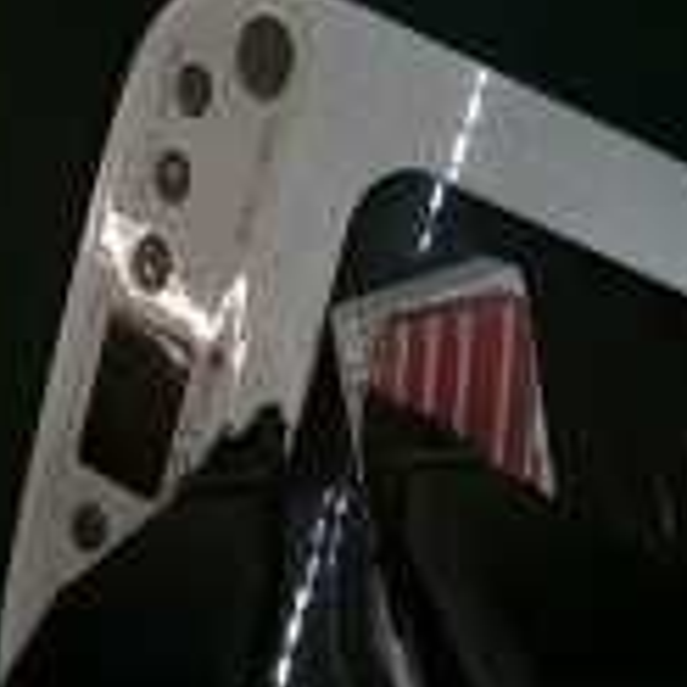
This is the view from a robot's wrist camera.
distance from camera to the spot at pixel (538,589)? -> About 8.8 cm.
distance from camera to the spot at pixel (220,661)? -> About 8.0 cm.
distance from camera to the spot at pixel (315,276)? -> About 18.7 cm.
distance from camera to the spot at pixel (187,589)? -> About 9.0 cm.
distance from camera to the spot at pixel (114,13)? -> About 20.2 cm.
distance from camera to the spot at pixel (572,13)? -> About 21.9 cm.
